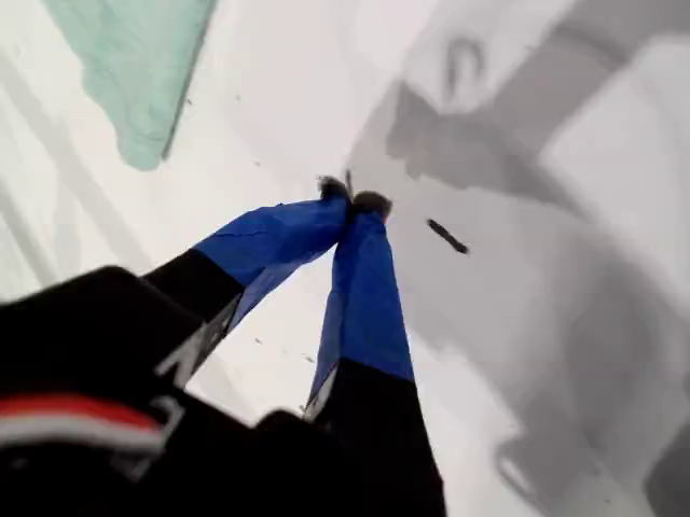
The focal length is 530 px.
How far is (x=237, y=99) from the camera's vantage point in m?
0.23

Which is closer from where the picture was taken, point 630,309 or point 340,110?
point 630,309

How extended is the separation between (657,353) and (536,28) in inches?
3.44

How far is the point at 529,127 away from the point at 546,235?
0.097ft

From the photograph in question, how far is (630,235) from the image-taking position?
0.13 meters

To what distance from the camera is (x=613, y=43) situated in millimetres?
121

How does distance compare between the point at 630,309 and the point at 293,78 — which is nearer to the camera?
the point at 630,309

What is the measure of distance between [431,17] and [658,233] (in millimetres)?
84

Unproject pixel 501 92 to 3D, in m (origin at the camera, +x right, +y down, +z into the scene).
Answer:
(0.043, -0.045, 0.143)

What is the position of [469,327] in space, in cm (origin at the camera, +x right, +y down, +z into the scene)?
(4.2, 2.3, 17.5)

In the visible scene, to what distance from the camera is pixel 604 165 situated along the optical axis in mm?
130

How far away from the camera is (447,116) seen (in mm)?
157

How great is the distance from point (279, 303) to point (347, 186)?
0.08 m

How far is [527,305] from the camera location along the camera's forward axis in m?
0.16

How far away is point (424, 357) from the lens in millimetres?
194

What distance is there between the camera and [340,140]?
19.2 cm

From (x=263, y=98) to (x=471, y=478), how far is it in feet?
0.55

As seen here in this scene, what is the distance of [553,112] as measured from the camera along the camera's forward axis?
0.14m

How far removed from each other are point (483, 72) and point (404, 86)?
0.090 feet

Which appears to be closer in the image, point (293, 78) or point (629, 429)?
point (629, 429)

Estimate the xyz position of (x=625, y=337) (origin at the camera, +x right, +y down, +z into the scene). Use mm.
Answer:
(74, 21, 139)
